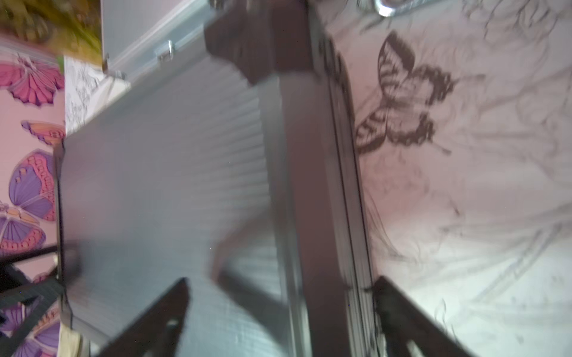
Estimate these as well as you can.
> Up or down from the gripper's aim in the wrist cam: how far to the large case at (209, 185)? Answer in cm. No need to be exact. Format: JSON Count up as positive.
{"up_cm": 4}
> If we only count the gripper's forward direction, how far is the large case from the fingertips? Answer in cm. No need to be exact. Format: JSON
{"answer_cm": 3}
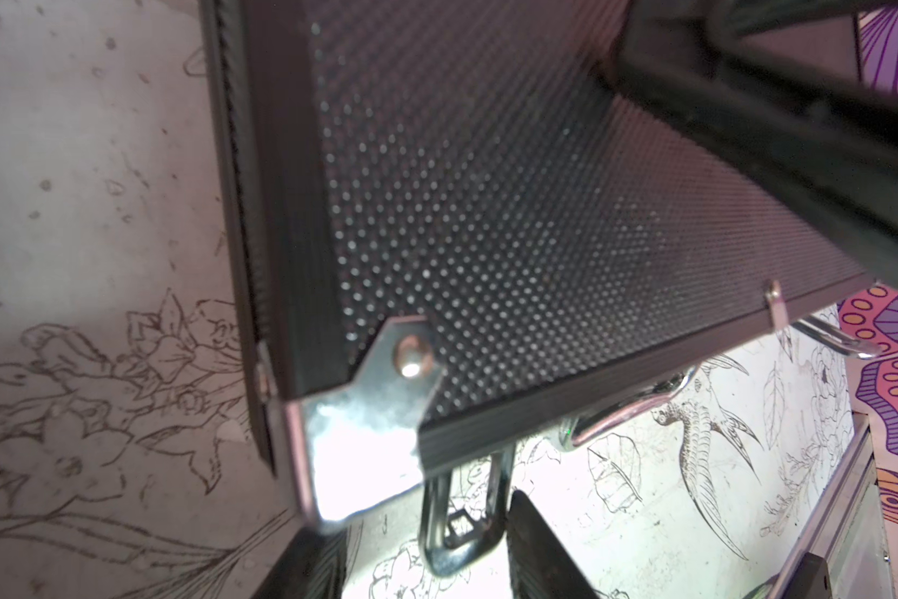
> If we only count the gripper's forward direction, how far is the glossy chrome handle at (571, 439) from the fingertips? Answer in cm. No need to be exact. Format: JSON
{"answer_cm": 5}
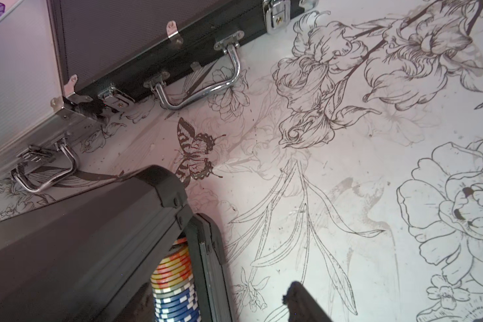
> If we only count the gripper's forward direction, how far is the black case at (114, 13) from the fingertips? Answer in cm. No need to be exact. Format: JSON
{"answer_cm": 24}
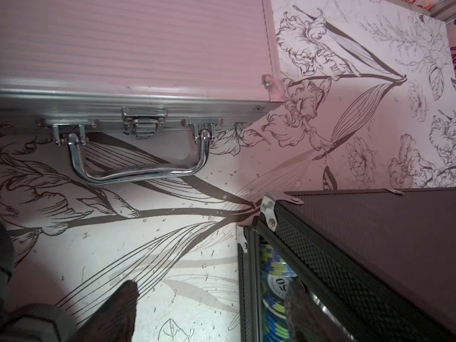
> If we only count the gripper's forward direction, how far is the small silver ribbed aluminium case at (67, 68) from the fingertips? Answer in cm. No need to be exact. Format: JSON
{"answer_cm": 5}
